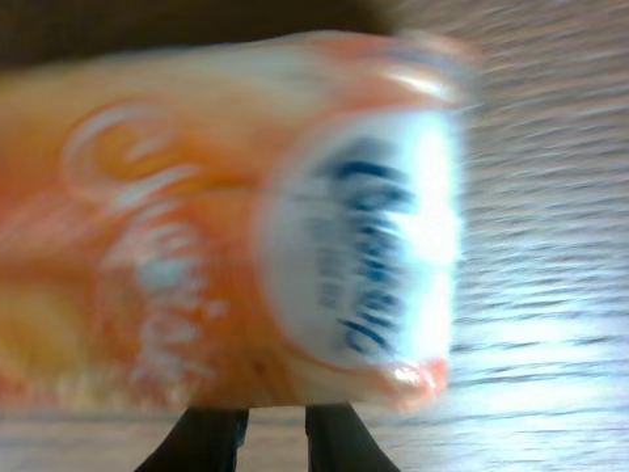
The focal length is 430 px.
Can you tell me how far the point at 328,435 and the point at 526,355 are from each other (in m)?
0.052

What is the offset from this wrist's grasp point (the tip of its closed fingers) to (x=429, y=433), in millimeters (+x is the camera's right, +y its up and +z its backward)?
(37, -12, -9)

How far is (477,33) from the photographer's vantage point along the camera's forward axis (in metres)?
0.072

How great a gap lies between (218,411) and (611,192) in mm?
79

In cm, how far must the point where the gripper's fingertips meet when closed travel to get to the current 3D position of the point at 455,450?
4.8

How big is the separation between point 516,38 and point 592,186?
0.030 m

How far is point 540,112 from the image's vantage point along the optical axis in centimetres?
7.6

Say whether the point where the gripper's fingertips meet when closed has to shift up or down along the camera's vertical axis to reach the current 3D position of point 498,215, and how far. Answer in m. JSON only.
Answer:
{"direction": "up", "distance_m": 0.038}

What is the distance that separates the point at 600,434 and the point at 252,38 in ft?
0.369

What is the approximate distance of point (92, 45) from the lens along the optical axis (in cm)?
7.0

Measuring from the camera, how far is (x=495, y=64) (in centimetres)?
7.3

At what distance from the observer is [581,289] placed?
89mm

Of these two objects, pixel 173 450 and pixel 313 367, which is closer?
pixel 173 450

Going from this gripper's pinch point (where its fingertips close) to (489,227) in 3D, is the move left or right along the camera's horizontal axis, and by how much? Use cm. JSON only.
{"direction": "right", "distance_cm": 4.3}

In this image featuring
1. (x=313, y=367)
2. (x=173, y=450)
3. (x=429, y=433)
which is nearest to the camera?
(x=173, y=450)

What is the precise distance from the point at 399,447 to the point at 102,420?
0.074m

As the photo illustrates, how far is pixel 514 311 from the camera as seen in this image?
0.091m

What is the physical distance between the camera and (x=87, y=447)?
0.347 ft

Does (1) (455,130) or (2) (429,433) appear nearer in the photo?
(1) (455,130)

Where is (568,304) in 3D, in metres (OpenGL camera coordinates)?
(0.050, -0.014, -0.090)

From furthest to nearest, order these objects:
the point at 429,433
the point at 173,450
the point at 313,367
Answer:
the point at 429,433 → the point at 313,367 → the point at 173,450

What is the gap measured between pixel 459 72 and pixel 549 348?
60mm

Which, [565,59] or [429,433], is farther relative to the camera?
[429,433]

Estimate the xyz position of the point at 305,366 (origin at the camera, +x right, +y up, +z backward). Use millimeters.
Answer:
(-2, -25, -82)

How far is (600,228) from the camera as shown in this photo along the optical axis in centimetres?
8.4

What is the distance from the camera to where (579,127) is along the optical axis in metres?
0.078

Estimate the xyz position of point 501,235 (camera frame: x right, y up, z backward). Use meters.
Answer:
(0.035, 0.000, -0.084)
